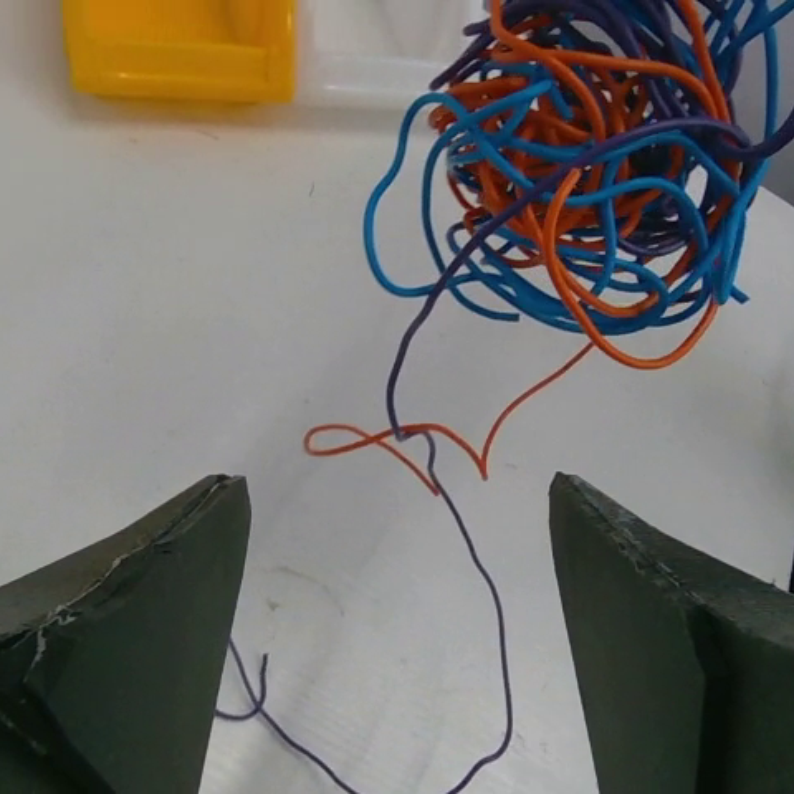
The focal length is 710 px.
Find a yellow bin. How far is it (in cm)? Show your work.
Position in the image: (153, 48)
Endpoints: (68, 51), (295, 51)
Apparent span = 295 − 68 = 227 px
True span ≈ 12.2 cm
Distance from the camera = focal length × true span ÷ apparent span = 710 × 12.2 ÷ 227 = 38.2 cm
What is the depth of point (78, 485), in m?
0.299
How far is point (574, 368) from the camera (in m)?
0.418
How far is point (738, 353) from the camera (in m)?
0.470
